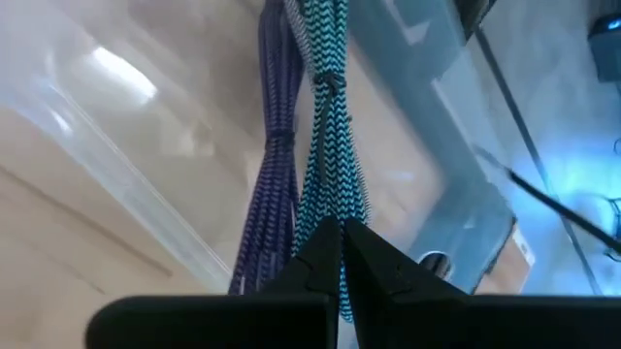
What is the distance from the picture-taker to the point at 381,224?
22.6cm

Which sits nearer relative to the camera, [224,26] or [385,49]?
[224,26]

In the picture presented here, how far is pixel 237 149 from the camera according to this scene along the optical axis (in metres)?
0.170

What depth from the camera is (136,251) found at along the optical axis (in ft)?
0.489

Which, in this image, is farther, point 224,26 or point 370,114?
point 370,114

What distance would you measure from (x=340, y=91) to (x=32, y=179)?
0.128 meters

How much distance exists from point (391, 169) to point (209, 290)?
0.462 ft

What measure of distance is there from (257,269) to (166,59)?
0.352 ft

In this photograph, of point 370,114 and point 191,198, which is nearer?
point 191,198

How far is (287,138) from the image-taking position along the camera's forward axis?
131 millimetres

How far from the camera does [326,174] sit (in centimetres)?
11.0

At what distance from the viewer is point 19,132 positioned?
12.4 cm

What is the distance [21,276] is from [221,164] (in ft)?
0.307

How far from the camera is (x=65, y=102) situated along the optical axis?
0.427ft

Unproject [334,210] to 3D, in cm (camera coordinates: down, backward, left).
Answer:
(1.2, -11.0, -0.8)

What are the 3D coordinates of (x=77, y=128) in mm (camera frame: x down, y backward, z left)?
(-20, -133, 99)

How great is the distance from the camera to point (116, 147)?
5.55 inches
